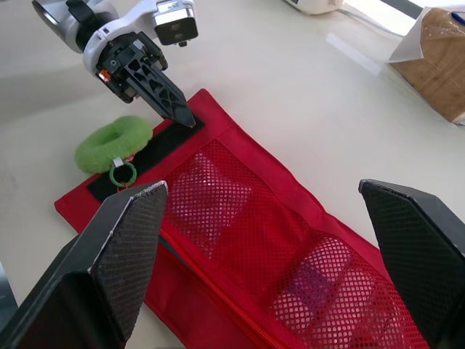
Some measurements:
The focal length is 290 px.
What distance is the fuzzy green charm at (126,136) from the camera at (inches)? Around 10.8 inches.
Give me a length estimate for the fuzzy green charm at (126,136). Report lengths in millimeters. I make the fuzzy green charm at (126,136) about 80 millimeters.
